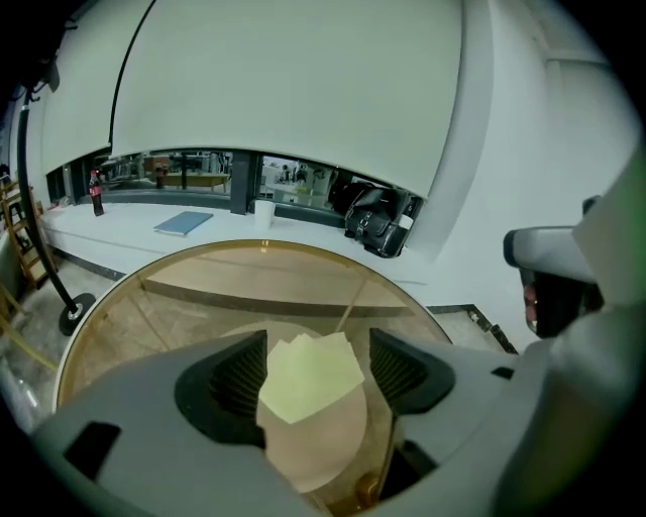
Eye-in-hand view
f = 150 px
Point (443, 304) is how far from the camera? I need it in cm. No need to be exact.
89

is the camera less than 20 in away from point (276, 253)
yes

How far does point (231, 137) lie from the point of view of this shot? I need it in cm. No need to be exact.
44

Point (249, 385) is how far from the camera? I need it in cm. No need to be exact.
6

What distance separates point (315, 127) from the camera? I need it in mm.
470

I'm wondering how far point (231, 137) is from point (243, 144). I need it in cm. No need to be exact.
6

